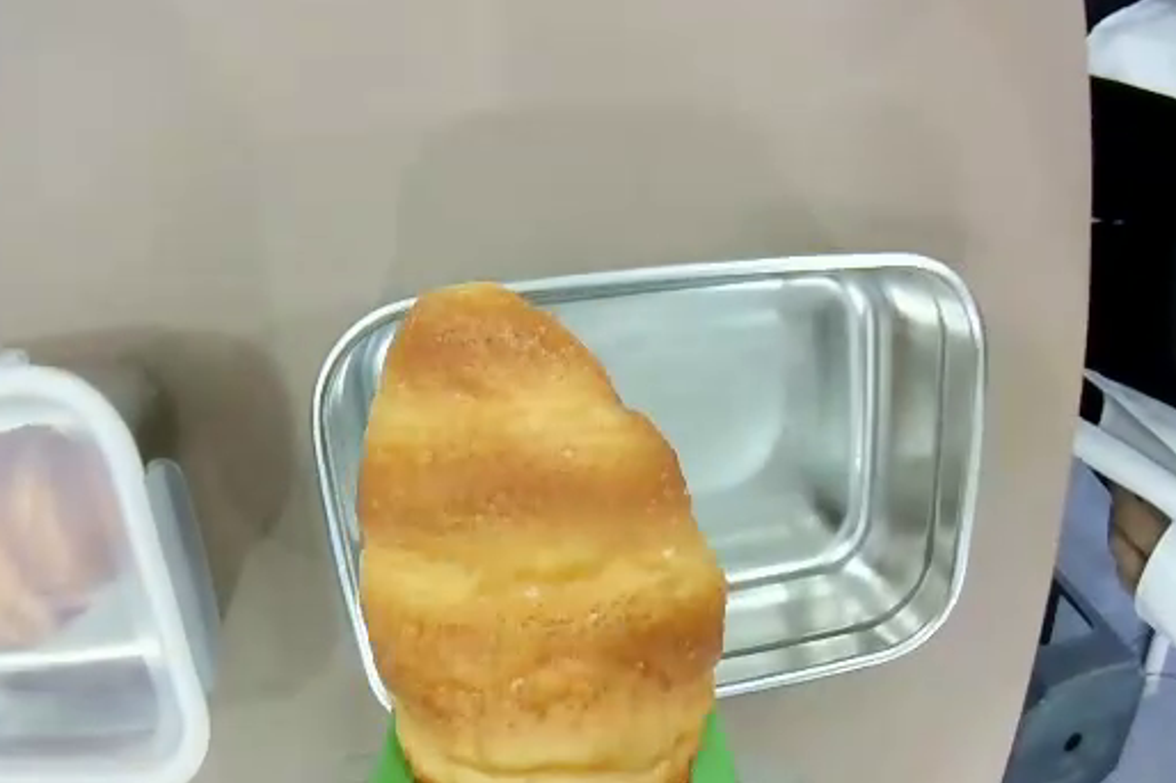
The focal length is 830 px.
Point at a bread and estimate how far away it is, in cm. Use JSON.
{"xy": [543, 582], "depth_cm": 10.2}
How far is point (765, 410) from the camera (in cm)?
26.9
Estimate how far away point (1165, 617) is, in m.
0.385
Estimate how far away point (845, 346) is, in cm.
26.3
